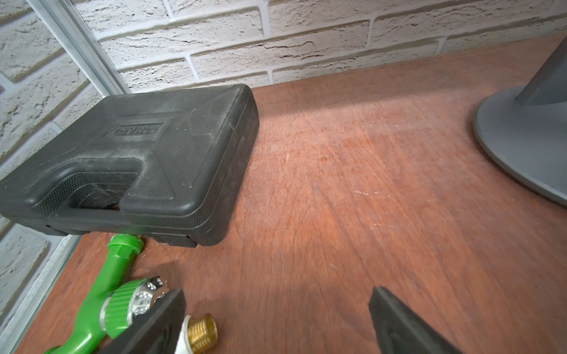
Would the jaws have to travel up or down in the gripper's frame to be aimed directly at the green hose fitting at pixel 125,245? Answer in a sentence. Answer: In the gripper frame, pointing straight at the green hose fitting at pixel 125,245 requires the gripper to move down.
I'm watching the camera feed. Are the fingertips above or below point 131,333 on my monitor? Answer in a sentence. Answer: In the image, the fingertips are above point 131,333.
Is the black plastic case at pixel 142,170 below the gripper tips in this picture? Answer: No.
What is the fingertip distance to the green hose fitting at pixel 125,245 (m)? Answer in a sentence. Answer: Measured from the fingertips, the green hose fitting at pixel 125,245 is 0.164 m away.
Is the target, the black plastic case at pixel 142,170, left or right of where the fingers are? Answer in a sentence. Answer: Relative to my fingers, the black plastic case at pixel 142,170 is on my left.
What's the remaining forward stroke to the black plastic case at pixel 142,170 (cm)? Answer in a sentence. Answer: The gripper's remaining advance to be level with the black plastic case at pixel 142,170 is 9.6 cm.
